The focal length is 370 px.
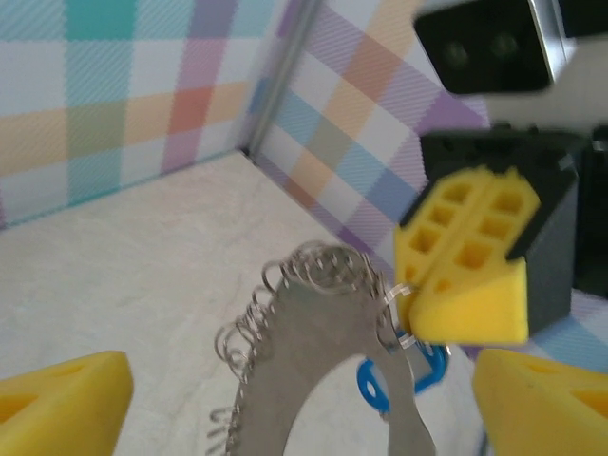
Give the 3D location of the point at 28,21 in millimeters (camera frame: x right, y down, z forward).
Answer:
(-279, -215, 383)

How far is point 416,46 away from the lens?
627 mm

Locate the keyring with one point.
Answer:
(304, 314)

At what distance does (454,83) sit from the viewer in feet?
0.485

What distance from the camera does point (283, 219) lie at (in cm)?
76.1

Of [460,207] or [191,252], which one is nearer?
[460,207]

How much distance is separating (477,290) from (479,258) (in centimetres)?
1.5

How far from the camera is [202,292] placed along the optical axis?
1.879 feet

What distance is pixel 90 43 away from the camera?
0.446 metres

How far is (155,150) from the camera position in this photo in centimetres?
66.9

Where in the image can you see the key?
[372,388]

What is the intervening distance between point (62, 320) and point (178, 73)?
0.395 meters

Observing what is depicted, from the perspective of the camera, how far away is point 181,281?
0.569 metres

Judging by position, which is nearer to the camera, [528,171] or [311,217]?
[528,171]

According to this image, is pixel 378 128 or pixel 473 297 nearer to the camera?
pixel 473 297

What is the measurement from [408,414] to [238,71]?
688 mm

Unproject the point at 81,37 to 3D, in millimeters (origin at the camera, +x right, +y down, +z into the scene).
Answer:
(-255, -225, 433)

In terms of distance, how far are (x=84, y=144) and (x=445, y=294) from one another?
1.876 feet

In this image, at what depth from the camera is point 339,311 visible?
0.500 ft
